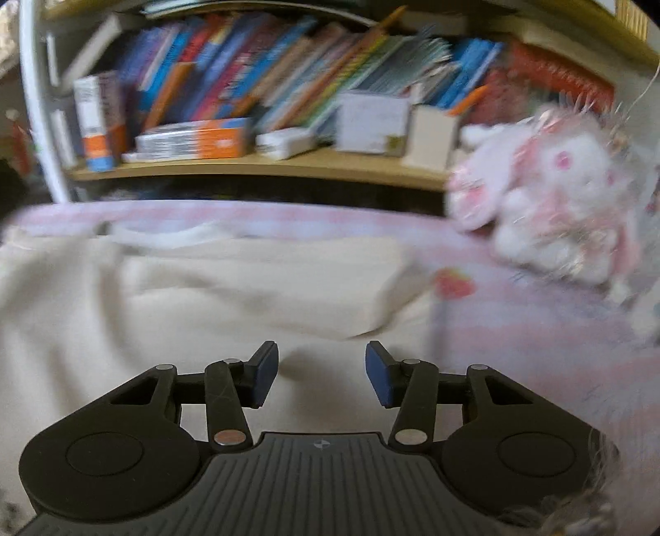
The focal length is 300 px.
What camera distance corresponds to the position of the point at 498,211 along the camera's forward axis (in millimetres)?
258

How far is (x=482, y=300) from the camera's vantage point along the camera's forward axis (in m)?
0.237

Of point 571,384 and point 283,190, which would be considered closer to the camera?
point 571,384

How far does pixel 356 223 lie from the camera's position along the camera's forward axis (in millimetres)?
316

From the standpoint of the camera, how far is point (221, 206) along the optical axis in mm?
337

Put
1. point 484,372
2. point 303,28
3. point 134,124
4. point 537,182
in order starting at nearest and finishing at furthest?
point 484,372 → point 537,182 → point 303,28 → point 134,124

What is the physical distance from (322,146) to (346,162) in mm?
53

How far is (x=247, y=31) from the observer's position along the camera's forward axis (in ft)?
0.936

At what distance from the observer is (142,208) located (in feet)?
1.106

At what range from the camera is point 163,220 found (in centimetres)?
31.6

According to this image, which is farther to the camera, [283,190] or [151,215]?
[283,190]

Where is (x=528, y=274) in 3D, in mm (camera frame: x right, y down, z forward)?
(215, 0, 263)

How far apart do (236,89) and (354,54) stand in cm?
15.7

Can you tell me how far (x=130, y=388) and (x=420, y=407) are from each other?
78mm

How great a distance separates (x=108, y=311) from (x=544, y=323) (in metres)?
0.347

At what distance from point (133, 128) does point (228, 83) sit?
0.567 feet

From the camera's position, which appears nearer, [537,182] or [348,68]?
[537,182]

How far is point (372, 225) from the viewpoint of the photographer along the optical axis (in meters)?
0.313

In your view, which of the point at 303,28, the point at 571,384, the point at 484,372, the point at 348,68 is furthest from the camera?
the point at 348,68

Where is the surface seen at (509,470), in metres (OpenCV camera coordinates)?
(0.036, 0.037, 0.041)

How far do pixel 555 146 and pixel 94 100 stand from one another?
536 mm

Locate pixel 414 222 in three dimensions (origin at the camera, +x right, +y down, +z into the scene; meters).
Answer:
(0.104, -0.057, 0.321)

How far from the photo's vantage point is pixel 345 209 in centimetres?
33.7
